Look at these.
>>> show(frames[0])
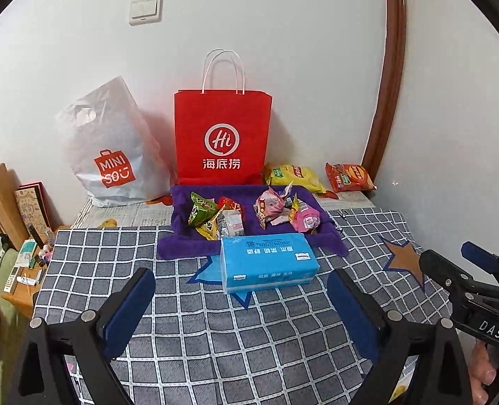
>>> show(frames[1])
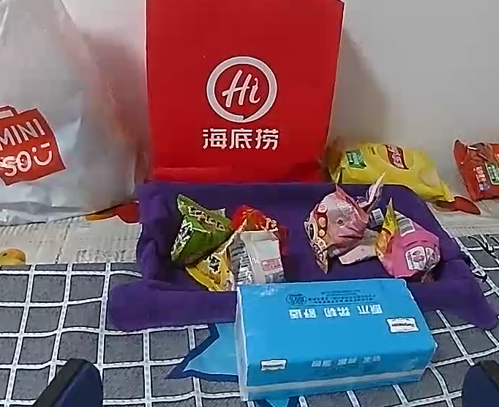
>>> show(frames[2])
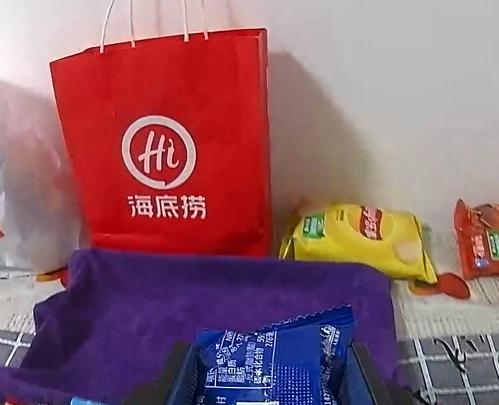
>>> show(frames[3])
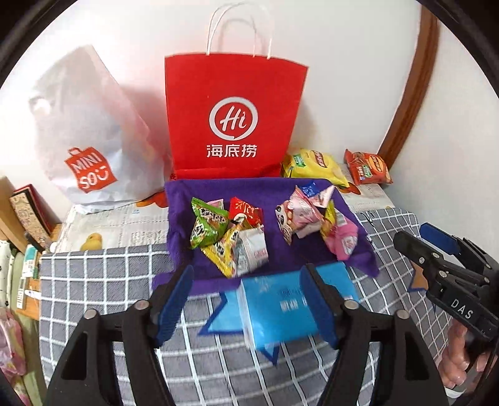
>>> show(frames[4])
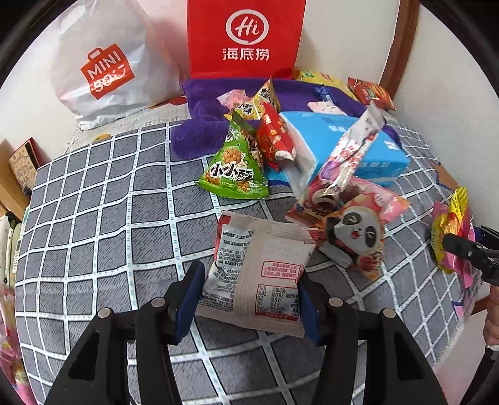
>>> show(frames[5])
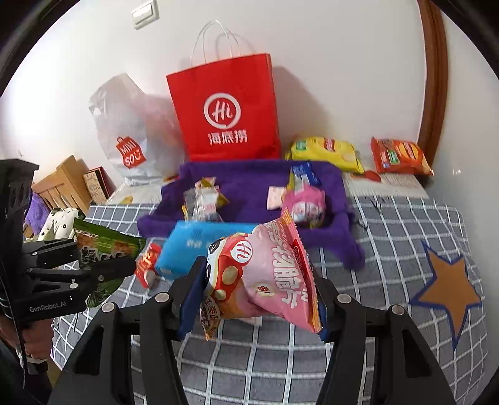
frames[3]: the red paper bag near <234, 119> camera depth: 12 inches
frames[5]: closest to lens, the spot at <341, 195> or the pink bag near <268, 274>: the pink bag near <268, 274>
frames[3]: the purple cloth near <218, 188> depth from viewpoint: 15 inches
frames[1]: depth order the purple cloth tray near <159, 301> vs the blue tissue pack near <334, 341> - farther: the purple cloth tray
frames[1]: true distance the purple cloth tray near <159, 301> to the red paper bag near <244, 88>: 11 inches
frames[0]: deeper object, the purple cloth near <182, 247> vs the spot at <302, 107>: the spot at <302, 107>
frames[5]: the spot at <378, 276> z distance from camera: 9 inches
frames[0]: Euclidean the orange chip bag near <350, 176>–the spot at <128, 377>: 32 inches
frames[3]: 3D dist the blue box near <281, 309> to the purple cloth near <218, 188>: 10 inches
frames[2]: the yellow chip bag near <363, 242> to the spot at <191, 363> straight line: 15 inches
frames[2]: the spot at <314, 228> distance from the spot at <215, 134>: 7 inches
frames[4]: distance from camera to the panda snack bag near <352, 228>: 5 inches
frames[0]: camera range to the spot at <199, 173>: 22 inches
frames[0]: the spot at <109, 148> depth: 16 inches
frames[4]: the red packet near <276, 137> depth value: 6 inches
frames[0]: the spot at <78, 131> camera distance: 14 inches
